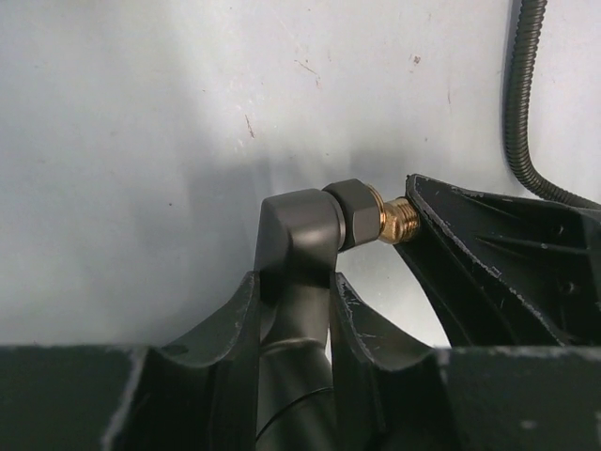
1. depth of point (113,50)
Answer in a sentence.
In this image, the depth of point (113,50) is roughly 5.1 inches.
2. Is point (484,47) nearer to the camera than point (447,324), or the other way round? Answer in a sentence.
Between point (447,324) and point (484,47), the lens is nearest to point (447,324).
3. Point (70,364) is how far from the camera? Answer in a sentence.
By my estimate, point (70,364) is 1.3 inches from the camera.
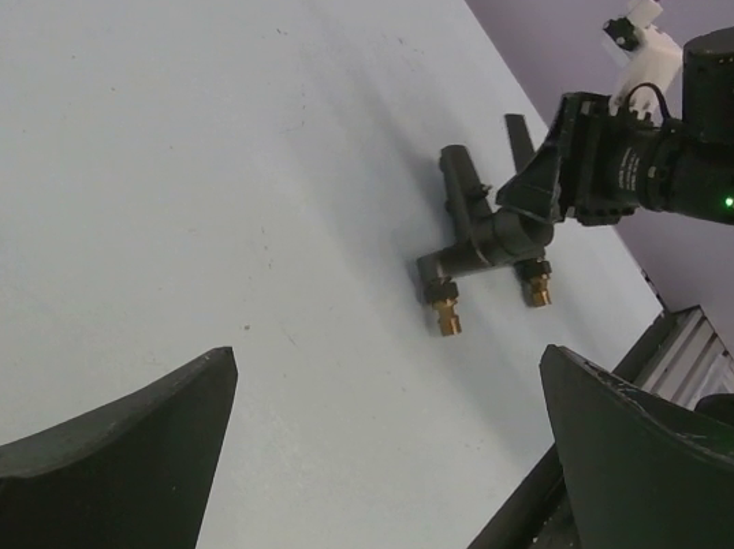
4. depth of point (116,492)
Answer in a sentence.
In this image, the depth of point (116,492) is roughly 3.5 inches.
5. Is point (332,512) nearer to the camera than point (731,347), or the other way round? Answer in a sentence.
Between point (731,347) and point (332,512), the lens is nearest to point (332,512).
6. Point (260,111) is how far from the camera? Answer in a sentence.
By my estimate, point (260,111) is 19.6 inches from the camera.
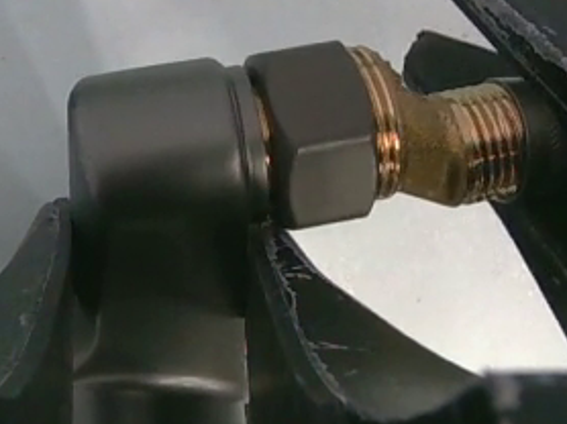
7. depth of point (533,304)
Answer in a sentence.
In this image, the depth of point (533,304) is roughly 12.4 inches.
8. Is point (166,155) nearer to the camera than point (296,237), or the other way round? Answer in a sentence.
Between point (296,237) and point (166,155), the lens is nearest to point (166,155).
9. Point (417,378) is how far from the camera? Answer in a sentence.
By my estimate, point (417,378) is 3.0 inches from the camera.
